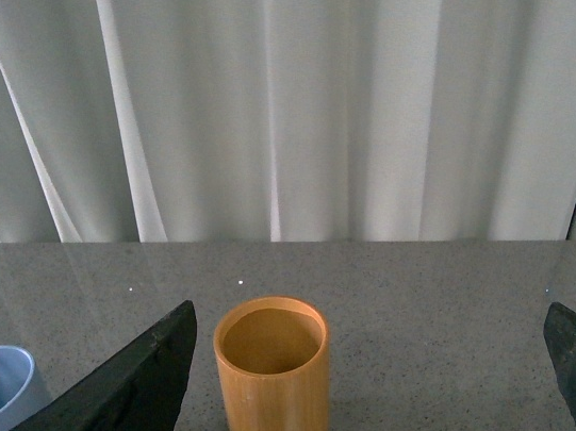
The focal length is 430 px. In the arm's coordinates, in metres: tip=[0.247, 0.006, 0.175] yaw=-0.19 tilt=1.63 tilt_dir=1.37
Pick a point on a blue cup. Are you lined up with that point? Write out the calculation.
Blue cup: pixel (20, 401)
Spot straight below the gripper: below the picture
Gap right in the picture ~ -0.222 m
Gap up in the picture ~ 0.122 m
Picture right, in the arm's axes = (cos(yaw), sin(yaw)) = (cos(-0.19), sin(-0.19)) = (0.982, -0.189)
Picture up, in the arm's axes = (-sin(yaw), cos(yaw)) = (0.189, 0.982)
Move = gap right * picture right + gap up * picture up = -0.222 * (0.982, -0.189) + 0.122 * (0.189, 0.982) = (-0.195, 0.162) m
Goal = tip + move = (0.247, 0.006) + (-0.195, 0.162) = (0.052, 0.168) m
Distance to move = sqrt((-0.195)**2 + 0.162**2) = 0.254 m
Lined up (within 0.02 m)? 0.254 >= 0.02, so no
